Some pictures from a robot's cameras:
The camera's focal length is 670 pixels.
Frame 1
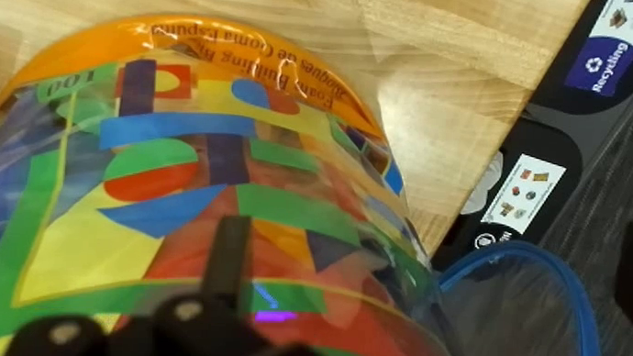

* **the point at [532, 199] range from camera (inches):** 41.8
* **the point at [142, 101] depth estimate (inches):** 12.1
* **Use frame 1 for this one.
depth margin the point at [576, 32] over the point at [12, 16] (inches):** 20.4
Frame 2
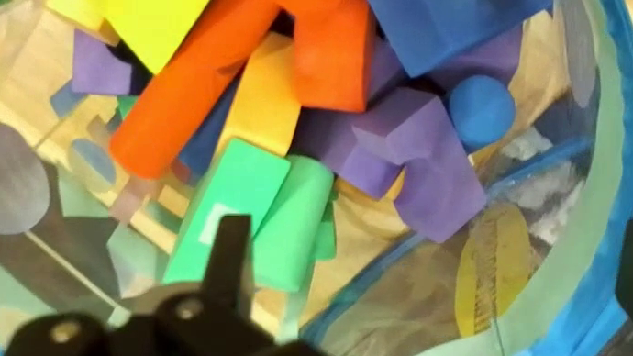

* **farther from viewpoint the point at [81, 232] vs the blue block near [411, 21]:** point at [81, 232]
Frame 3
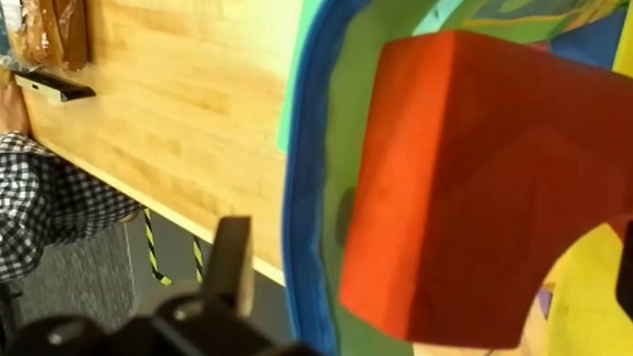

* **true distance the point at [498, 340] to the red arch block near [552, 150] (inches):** 1.9
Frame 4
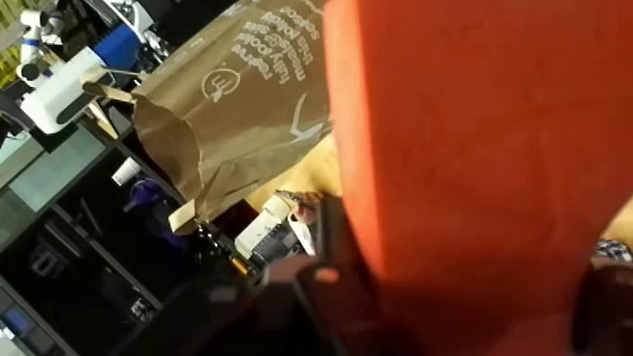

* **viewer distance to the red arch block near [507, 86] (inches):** 4.5
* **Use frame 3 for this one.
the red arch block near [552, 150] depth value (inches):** 6.6
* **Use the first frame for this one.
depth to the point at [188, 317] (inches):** 4.4
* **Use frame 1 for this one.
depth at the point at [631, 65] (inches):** 36.7
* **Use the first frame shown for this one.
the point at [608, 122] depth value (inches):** 39.1
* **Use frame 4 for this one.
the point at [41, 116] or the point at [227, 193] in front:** point at [227, 193]
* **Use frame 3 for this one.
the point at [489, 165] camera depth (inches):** 6.3
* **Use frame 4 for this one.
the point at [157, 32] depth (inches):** 137.6
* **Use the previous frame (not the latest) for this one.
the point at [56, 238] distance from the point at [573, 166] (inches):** 46.9
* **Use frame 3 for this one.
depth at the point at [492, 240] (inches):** 6.4
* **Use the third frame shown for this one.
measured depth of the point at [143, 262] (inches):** 122.0
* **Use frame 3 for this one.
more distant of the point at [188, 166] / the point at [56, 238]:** point at [56, 238]
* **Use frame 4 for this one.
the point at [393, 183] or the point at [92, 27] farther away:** point at [92, 27]
